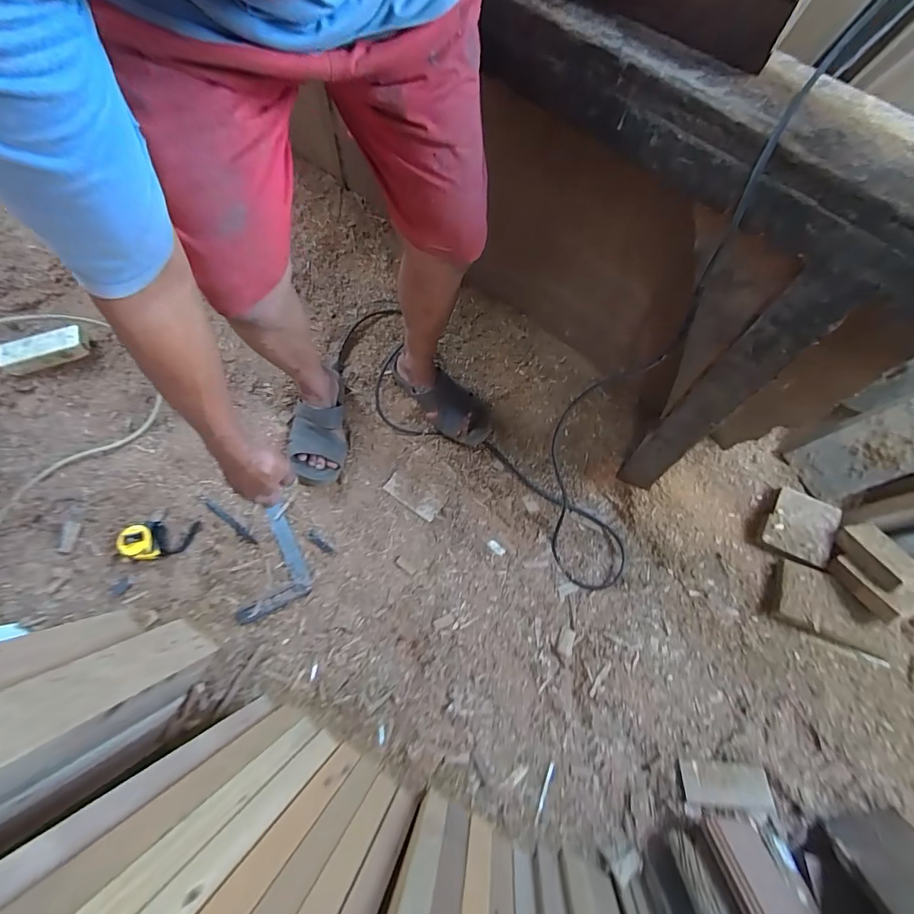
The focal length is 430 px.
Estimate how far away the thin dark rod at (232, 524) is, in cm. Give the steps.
Endpoints: (205, 499), (255, 545)
Physical size ≈ 12.7 cm
Apparent size = √((255 - 205)² + (545 - 499)²) = 68 px
Distance = focal length · physical size / apparent size = 430 · 12.7 / 68 = 80.3 cm
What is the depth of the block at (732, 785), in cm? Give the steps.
Endpoints: (681, 783), (771, 789)
Physical size ≈ 14.6 cm
Apparent size = √((771 - 681)² + (789 - 783)²) = 90 px
Distance = focal length · physical size / apparent size = 430 · 14.6 / 90 = 69.8 cm
